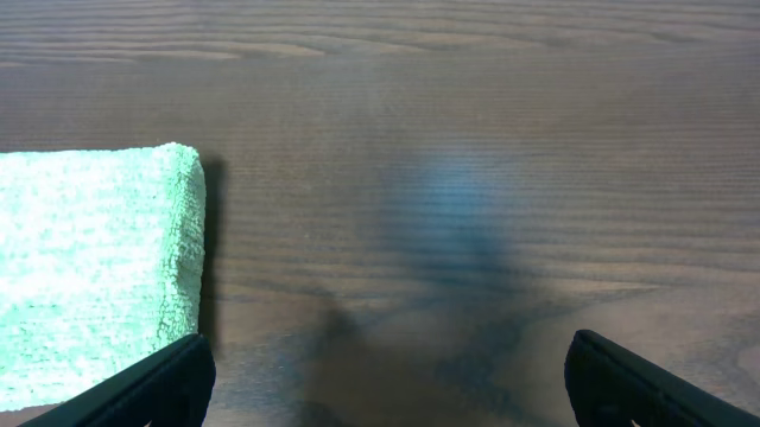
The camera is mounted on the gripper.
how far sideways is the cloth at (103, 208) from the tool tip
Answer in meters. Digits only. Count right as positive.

-0.122

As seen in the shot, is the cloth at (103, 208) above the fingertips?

yes

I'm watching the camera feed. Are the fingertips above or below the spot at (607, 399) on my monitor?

above

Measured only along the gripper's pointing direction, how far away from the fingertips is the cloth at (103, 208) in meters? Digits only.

0.081

